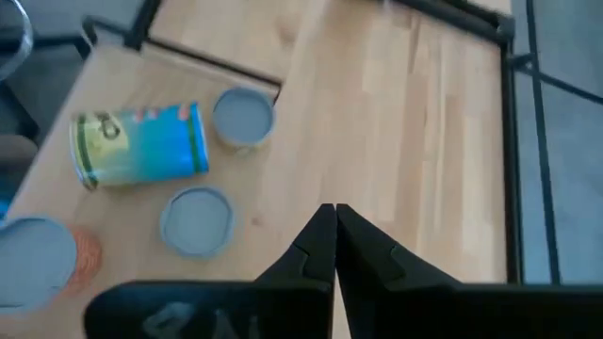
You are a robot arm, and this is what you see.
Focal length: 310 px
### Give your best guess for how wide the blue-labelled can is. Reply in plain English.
Approximately 6.2 centimeters.

